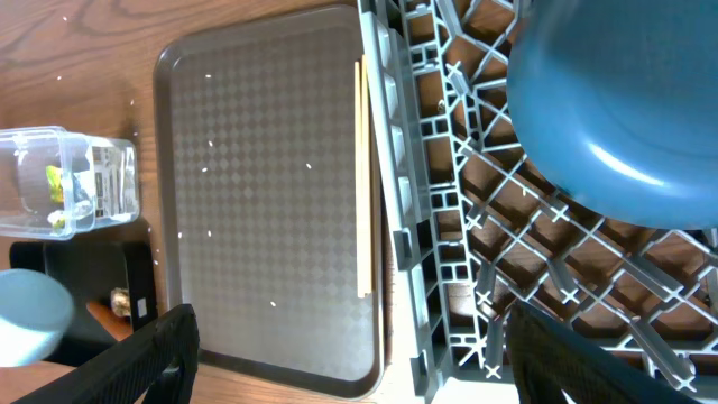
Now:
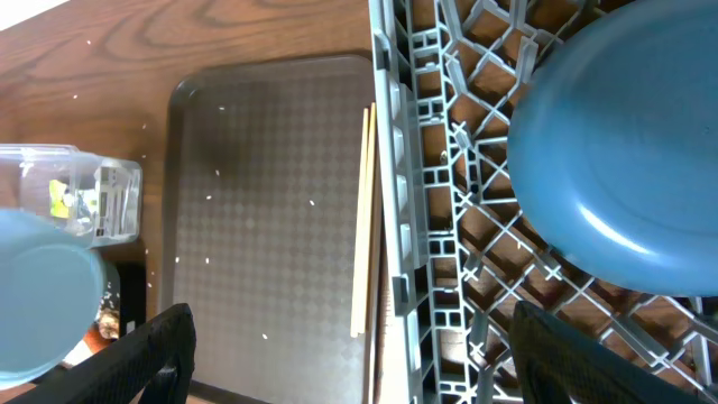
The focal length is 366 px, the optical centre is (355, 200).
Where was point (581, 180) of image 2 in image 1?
[587, 111]
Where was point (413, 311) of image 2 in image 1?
[417, 265]
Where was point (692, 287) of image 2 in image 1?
[710, 218]
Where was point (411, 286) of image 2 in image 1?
[413, 241]
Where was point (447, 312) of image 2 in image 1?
[453, 266]
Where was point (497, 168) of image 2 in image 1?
[498, 113]
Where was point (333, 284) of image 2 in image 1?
[337, 247]
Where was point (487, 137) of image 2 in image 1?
[485, 80]
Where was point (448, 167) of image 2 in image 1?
[446, 116]
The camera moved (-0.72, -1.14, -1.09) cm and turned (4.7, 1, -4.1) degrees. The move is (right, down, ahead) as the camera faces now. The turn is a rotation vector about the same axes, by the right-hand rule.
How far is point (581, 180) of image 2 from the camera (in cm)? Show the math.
Match in image 1: (587, 111)
Lens distortion: small
With the camera's turn undone = (587, 111) rotated by (-4.7, -1, 4.1) degrees = (579, 159)
Shift in y = 159 - 180 = -21 px
Pixels from centre = 159 - 200 = -41 px
Depth = (focal length · move down - pixels from centre · move ahead) / shift = (366 · (-1.14) - (-41) · (-1.09)) / (-21) = (-417.24 - 44.69) / (-21) = -461.93 / (-21) = 22.0 cm
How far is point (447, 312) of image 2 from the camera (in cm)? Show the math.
Match in image 1: (453, 266)
Lens distortion: small
With the camera's turn undone = (453, 266) rotated by (-4.7, -1, 4.1) degrees = (442, 304)
Shift in y = 304 - 312 = -8 px, too small to triangulate
Depth ≈ 33.7 cm
